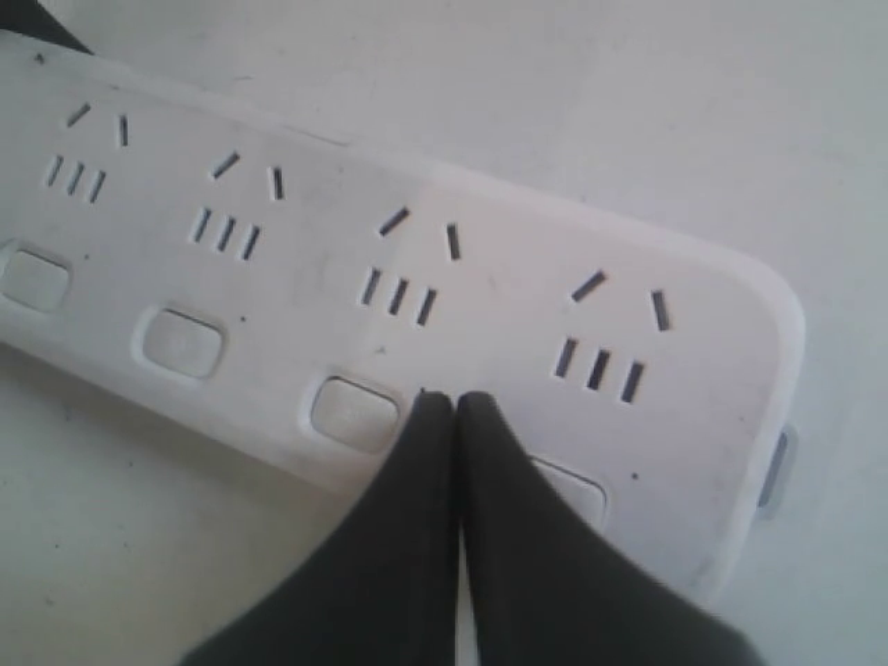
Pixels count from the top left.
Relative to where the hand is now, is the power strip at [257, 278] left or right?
Left

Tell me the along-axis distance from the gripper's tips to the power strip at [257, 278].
1.0 inches

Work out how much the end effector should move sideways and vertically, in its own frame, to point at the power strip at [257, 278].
Left: 1.4 inches, up: 1.2 inches

